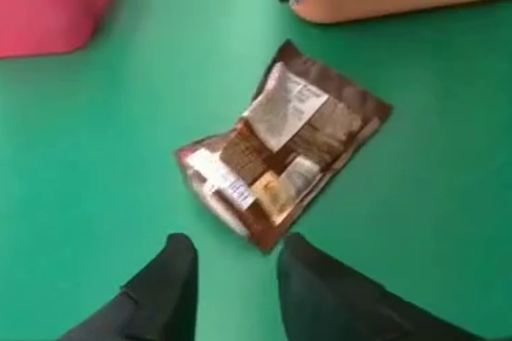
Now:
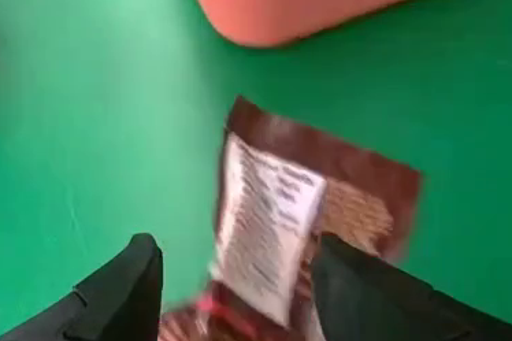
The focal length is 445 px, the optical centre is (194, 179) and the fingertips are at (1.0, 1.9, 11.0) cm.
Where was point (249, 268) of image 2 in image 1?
[265, 121]
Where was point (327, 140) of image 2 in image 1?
[335, 75]
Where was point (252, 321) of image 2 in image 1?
[259, 143]
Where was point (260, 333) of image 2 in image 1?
[261, 150]
